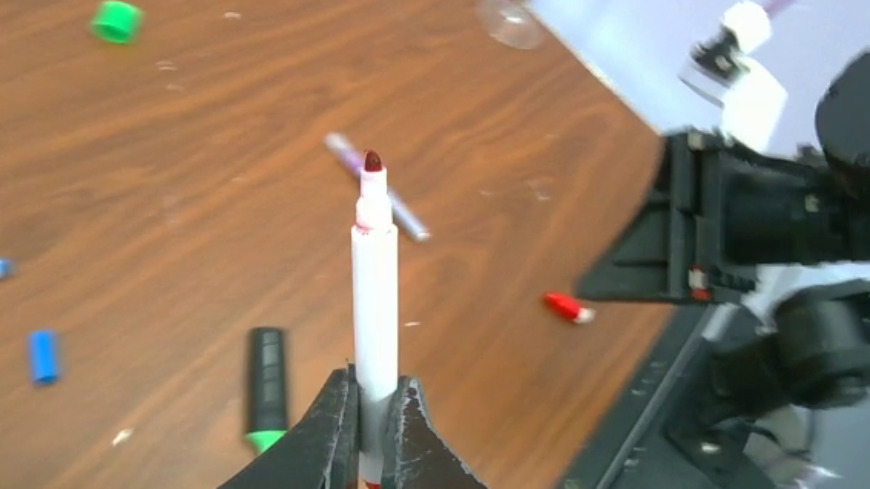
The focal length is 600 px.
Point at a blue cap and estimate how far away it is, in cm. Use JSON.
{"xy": [42, 354], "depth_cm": 34.8}
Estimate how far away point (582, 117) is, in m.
0.669
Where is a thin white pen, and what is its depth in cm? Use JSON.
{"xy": [373, 301], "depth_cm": 11.8}
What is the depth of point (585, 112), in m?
0.674
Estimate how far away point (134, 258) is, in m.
0.404
